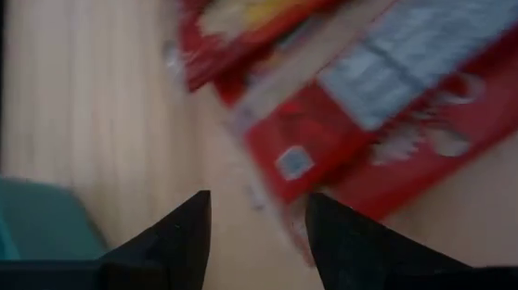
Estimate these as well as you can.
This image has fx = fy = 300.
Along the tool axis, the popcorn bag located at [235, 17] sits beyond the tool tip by 4.2 in.
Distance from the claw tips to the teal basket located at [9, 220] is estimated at 6.8 in.
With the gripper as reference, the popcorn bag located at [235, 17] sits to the left.
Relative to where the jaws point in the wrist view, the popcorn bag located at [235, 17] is 2.9 in up.
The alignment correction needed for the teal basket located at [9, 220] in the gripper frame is 6.1 in left and 1.9 in down.
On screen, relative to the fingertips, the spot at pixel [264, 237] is lower.
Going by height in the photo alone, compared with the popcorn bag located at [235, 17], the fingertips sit lower.
